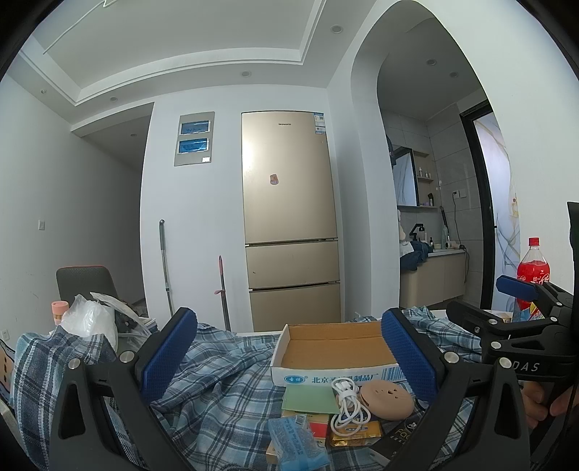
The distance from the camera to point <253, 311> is 1.20 m.
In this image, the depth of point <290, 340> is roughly 0.47 m.
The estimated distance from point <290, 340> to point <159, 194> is 1.68 m.
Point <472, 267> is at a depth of 1.59 m.
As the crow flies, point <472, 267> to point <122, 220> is 4.51 m.
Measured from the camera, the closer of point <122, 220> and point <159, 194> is point <159, 194>.
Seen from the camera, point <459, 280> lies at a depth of 1.50 m.
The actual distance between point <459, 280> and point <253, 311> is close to 1.71 m.
